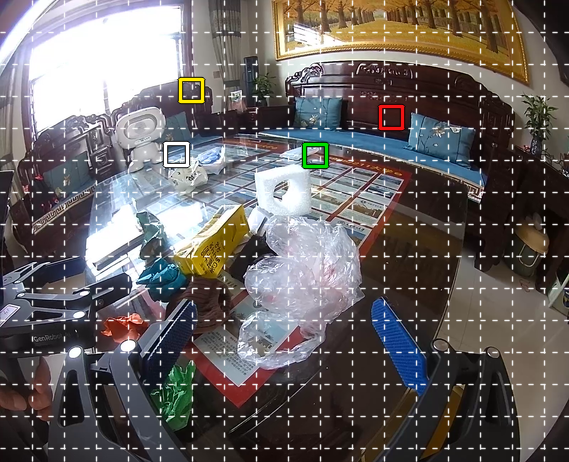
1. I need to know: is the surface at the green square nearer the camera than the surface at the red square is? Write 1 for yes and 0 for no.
1
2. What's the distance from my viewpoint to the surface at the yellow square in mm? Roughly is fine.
1722 millimetres.
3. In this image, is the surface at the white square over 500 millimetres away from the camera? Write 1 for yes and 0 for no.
1
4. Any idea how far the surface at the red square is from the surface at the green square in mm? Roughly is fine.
1149 millimetres.
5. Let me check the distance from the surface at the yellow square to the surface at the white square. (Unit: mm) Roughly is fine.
1366 millimetres.
